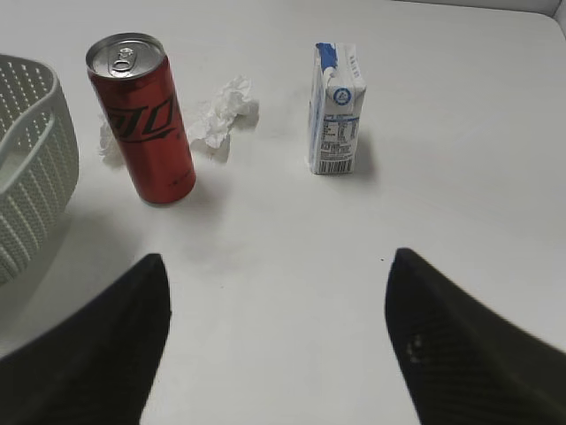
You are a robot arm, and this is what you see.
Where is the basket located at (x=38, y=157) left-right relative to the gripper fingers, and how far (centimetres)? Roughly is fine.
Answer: left by 15
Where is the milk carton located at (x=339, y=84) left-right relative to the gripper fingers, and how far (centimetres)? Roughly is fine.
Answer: right by 5
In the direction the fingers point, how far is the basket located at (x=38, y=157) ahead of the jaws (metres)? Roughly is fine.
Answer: 0.17
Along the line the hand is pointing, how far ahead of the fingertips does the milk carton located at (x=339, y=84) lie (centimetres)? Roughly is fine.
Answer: 25
